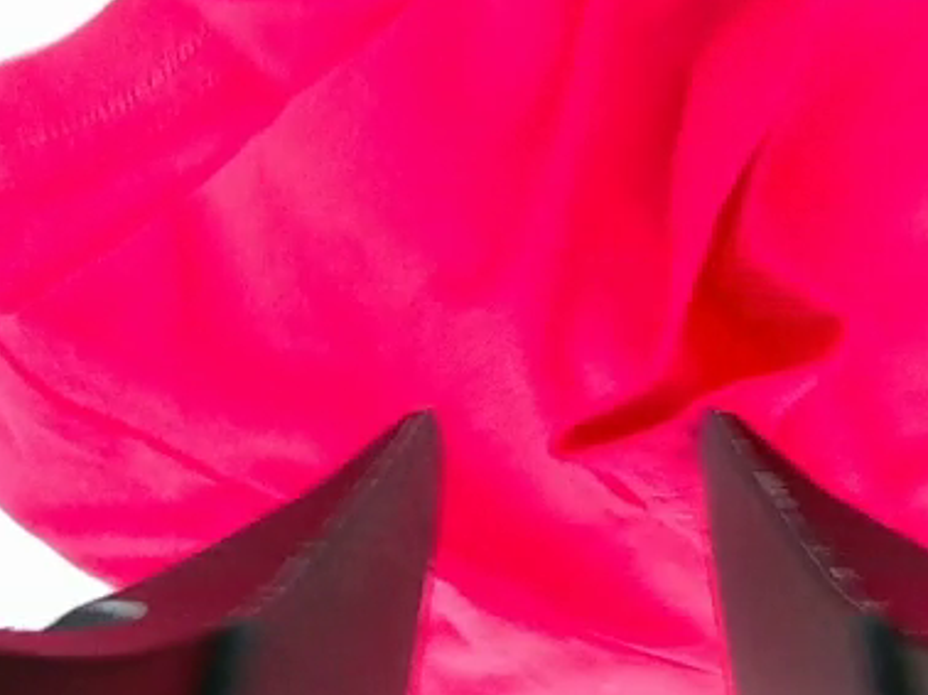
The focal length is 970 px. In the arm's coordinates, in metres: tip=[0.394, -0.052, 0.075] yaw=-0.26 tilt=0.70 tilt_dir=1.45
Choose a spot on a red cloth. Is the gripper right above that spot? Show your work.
Red cloth: at (570, 82)
Where the gripper would land: (602, 354)
Offset right in the picture: about -0.006 m
Offset up in the picture: about 0.054 m
Picture right, in the arm's axes = (cos(yaw), sin(yaw)) = (cos(-0.26), sin(-0.26)) = (0.966, -0.257)
Picture up, in the arm's axes = (-sin(yaw), cos(yaw)) = (0.257, 0.966)
Move = offset right * picture right + offset up * picture up = -0.006 * (0.966, -0.257) + 0.054 * (0.257, 0.966) = (0.008, 0.054) m
Target = tip + move = (0.394, -0.052) + (0.008, 0.054) = (0.402, 0.002) m
Distance to move = sqrt(0.008^2 + 0.054^2) = 0.055 m
Lined up (within 0.02 m)? 0.055 >= 0.02, so no
